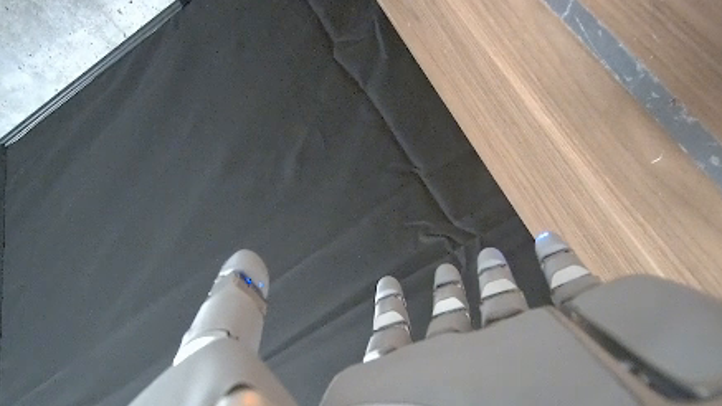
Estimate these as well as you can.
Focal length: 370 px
sensor-to-surface at x=635, y=63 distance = 19.9 centimeters.
more remote of the surface at x=275, y=94 and the surface at x=70, y=5 = The surface at x=70, y=5.
depth reading for the surface at x=276, y=360 = 43.1 centimeters.
the surface at x=35, y=241 depth estimate = 65.5 centimeters.
camera proximity the surface at x=329, y=213 vs the surface at x=595, y=238 = The surface at x=595, y=238.
